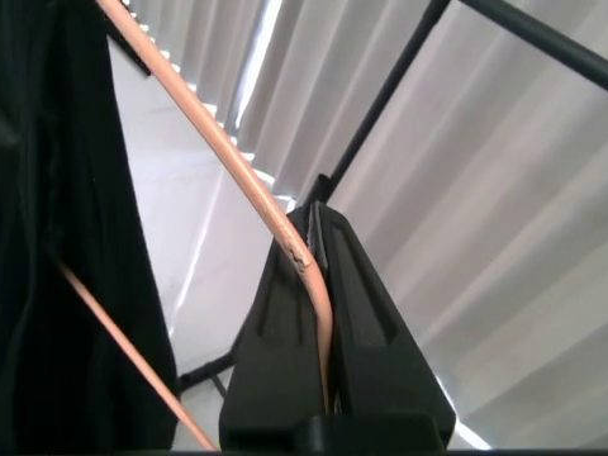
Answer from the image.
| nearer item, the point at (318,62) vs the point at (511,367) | point at (511,367) |
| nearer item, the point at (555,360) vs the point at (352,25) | point at (555,360) |
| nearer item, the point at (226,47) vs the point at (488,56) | point at (488,56) |
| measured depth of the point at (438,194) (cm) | 141 |
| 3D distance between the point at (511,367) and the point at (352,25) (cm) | 124 |
